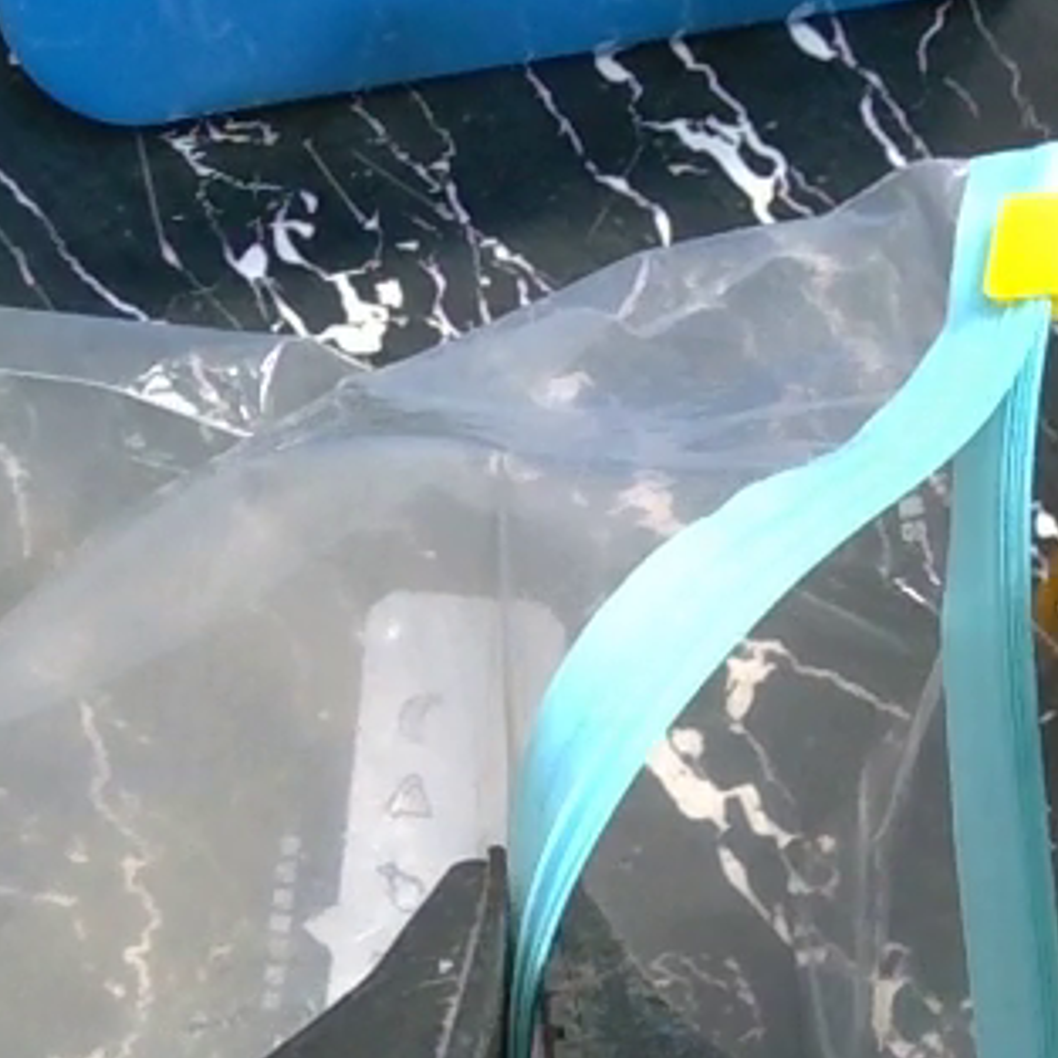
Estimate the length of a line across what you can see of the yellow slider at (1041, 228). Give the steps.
True size ≈ 1.2 cm
Endpoints: (1026, 299), (1050, 190)
Apparent size = √((1050 − 1026)² + (299 − 190)²) = 112 px
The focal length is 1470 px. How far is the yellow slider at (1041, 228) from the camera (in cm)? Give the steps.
Depth = focal length × true size ÷ apparent size = 1470 × 1.2 ÷ 112 = 15.8 cm
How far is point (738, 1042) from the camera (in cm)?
33.7
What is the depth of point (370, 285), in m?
0.361
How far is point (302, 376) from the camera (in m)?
0.344
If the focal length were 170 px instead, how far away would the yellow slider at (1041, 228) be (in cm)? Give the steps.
Depth = focal length × true size ÷ apparent size = 170 × 1.2 ÷ 112 = 1.8 cm
